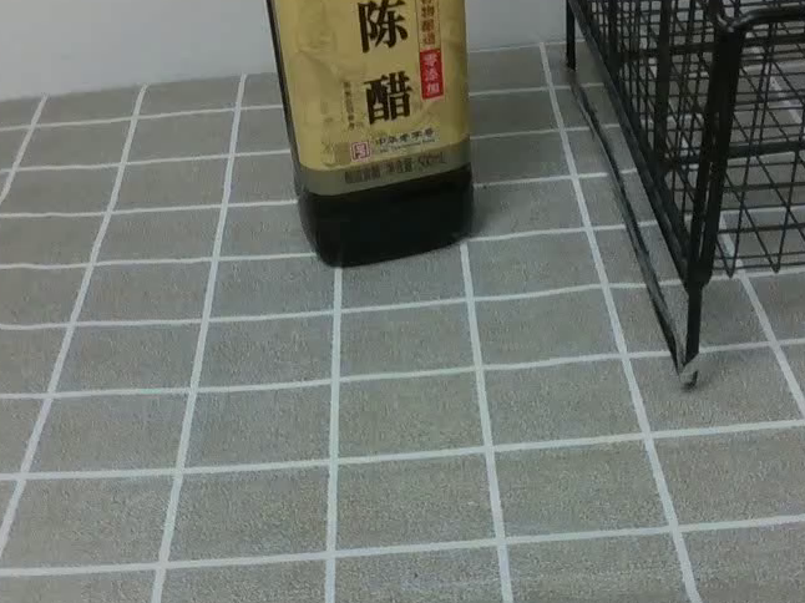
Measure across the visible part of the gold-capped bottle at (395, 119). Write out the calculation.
Physical span ≈ 6.2 cm
Endpoints: (287, 125), (468, 116)
Span in the image = √((468 − 287)² + (125 − 116)²) = 181 px
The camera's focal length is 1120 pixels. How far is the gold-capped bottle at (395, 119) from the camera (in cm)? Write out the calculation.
Distance = focal length × physical span ÷ span in the image = 1120 × 6.2 ÷ 181 = 38.4 cm
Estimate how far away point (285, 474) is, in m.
0.338
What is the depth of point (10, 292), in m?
0.425
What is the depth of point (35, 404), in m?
0.373
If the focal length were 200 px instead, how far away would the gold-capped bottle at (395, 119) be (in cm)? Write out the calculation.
Distance = focal length × physical span ÷ span in the image = 200 × 6.2 ÷ 181 = 6.9 cm
